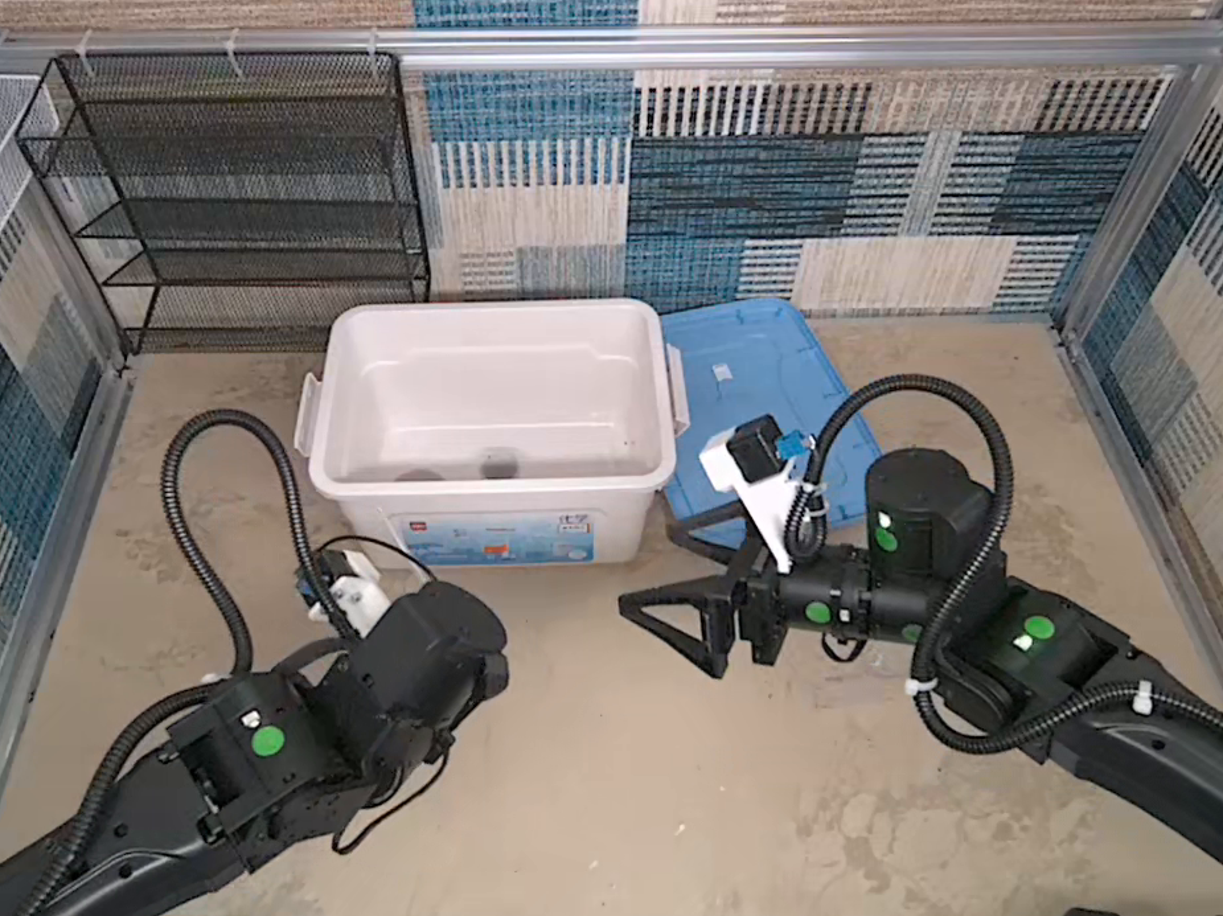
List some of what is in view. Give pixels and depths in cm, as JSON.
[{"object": "clear plastic pipette", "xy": [489, 740], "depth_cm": 90.3}, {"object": "black wire shelf rack", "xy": [209, 200], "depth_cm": 112.2}]
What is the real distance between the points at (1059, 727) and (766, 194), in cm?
75.5
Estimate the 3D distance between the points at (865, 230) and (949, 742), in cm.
77.9
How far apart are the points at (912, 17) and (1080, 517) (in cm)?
54.4
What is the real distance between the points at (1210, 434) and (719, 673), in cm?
71.4
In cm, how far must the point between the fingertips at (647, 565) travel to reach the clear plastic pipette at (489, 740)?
30.1
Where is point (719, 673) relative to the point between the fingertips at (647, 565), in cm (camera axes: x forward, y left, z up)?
-7.1, -3.9, -5.8
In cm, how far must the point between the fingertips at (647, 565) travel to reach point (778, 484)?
12.7
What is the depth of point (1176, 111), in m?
1.045
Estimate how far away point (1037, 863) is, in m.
0.837
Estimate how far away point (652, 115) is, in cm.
106.6
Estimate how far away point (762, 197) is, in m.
1.152
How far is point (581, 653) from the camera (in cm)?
95.5
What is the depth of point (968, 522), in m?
0.538
